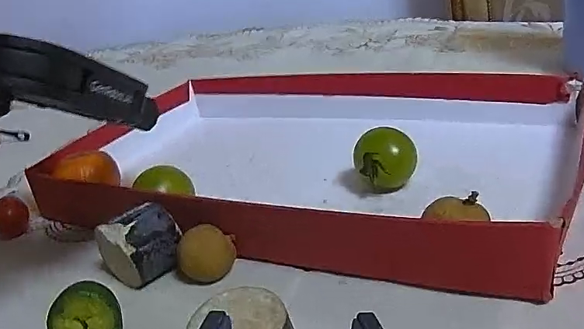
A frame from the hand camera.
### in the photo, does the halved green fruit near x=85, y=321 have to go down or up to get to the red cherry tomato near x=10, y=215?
up

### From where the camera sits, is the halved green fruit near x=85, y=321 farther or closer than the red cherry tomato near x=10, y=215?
closer

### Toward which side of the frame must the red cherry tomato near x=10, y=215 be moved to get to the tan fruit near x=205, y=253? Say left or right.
right

